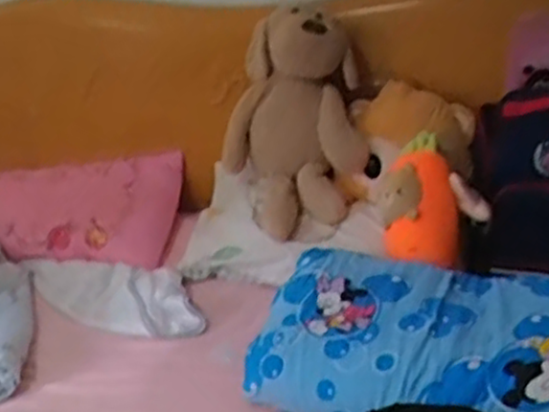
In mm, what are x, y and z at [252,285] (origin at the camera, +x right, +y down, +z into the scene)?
(-50, 180, 1745)

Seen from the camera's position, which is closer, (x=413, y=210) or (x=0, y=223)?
(x=413, y=210)

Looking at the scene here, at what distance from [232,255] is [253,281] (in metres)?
0.081

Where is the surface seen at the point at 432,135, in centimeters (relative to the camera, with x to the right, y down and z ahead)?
(32.6, -14.5, 160.4)

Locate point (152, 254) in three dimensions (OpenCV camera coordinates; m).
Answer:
(-0.299, 0.119, 1.878)

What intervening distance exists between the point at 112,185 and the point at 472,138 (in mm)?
958

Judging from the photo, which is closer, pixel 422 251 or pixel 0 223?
pixel 422 251

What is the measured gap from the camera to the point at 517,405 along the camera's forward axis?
1162mm

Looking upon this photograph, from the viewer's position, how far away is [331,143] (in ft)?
5.654

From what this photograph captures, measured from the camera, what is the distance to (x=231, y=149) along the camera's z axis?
1.841m

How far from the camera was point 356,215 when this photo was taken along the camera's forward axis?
1732mm

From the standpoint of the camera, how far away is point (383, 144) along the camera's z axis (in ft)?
5.585

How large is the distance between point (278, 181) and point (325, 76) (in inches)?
10.23

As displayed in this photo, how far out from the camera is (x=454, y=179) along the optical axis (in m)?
1.560

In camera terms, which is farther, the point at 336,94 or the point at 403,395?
the point at 336,94

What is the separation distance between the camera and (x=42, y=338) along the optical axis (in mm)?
1657

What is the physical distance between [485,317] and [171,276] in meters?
0.711

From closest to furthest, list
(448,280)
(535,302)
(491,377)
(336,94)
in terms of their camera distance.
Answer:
(491,377) < (535,302) < (448,280) < (336,94)

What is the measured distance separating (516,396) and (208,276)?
31.86 inches

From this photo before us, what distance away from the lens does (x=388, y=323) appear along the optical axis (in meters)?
1.363

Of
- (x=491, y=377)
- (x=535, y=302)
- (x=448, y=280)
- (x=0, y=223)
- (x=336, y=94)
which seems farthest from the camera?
(x=0, y=223)

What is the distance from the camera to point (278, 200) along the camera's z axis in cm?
176.9

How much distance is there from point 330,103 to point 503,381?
73.3cm
